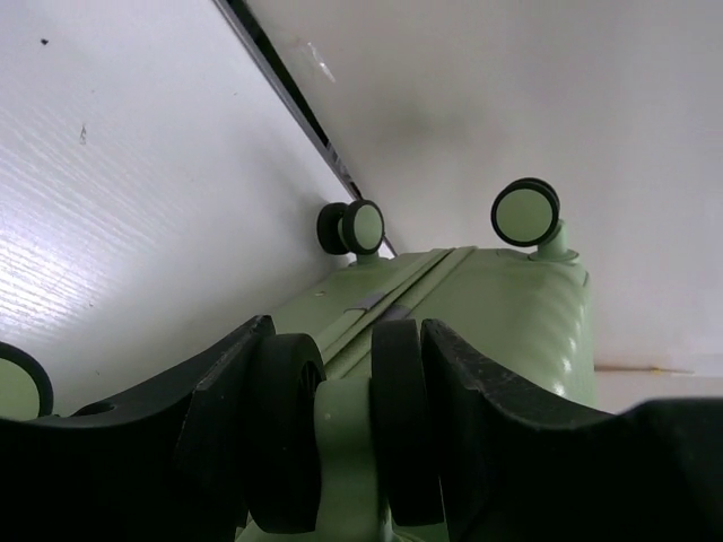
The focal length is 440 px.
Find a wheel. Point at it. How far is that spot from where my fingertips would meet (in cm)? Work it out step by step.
Where the fingertips would meet: pixel (345, 320), depth ~ 14.9 cm
Wheel: pixel (363, 223), depth ~ 42.7 cm
Forward = object depth - fingertip depth = 42.7 - 14.9 = 27.8 cm
Right of the fingertips ~ 0.6 cm
Down from the fingertips ~ -6.4 cm
Distance = sqrt(forward**2 + right**2 + down**2) = sqrt(27.8**2 + 0.6**2 + (-6.4)**2) = 28.5 cm
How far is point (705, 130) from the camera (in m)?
0.377
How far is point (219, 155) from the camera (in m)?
0.334
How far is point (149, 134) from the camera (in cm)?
27.8
